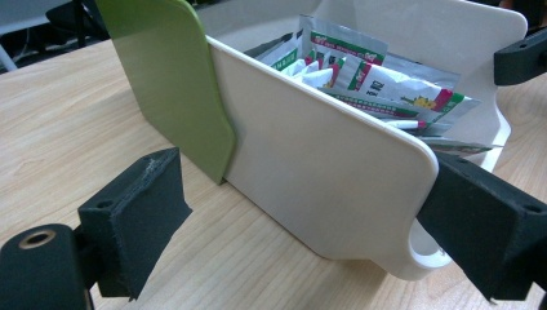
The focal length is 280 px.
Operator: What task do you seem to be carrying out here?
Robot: I seem to be reaching for or handling an open bin of packets on a table.
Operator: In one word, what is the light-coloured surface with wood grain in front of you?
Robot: Table
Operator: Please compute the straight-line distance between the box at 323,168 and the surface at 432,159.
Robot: My estimate is 3.9 cm.
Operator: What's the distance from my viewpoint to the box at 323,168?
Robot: Approximately 10.5 cm.
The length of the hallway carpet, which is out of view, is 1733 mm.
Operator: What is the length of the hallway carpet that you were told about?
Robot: The hallway carpet is 1733 mm long.
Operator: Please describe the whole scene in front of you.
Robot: An open white bin with a green panel at one end sits on a light wood-grain table. It holds a number of shiny packets with green and pink printing. Black gripper fingers are visible on the left and right sides of the view.
